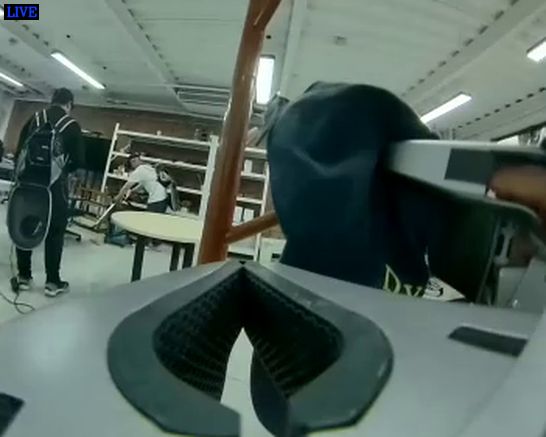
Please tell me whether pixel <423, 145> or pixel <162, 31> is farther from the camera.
Pixel <162, 31>.
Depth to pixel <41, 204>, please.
1.20 m.
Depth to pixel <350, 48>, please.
2.19 m.
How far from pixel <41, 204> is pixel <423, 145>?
2.02 m.
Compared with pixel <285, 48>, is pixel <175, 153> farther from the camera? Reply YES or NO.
YES.
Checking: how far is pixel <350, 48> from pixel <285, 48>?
0.77 m.
